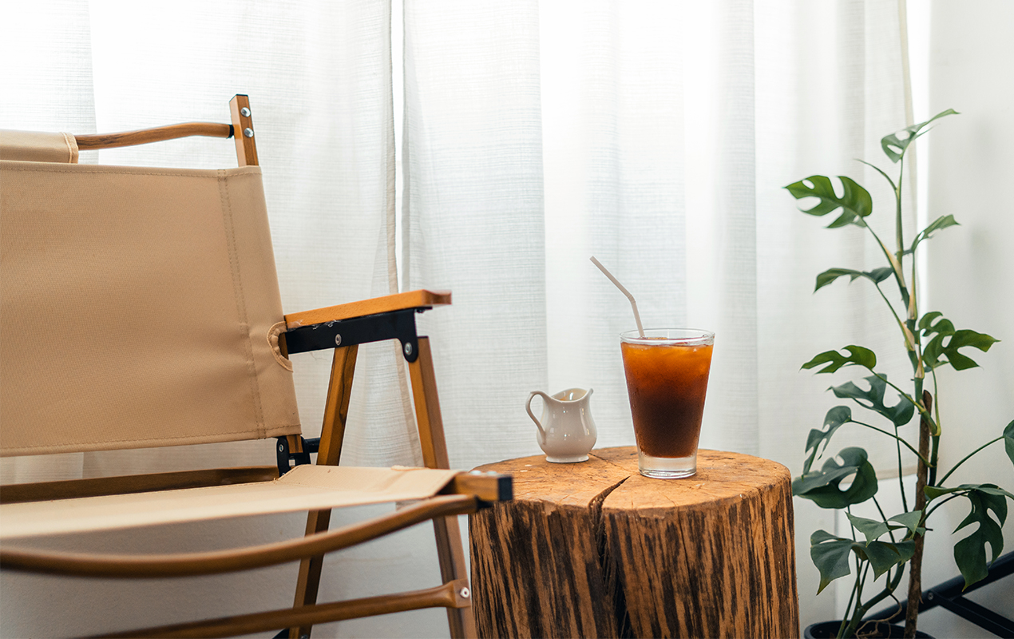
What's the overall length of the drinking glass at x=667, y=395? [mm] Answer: Approximately 147 millimeters.
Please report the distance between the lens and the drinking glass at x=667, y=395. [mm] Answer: Approximately 985 millimeters.
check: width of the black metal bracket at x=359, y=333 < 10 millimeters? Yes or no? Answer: No.
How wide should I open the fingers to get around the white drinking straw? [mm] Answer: Approximately 6 millimeters.
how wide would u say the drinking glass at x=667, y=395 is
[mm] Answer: Approximately 73 millimeters.
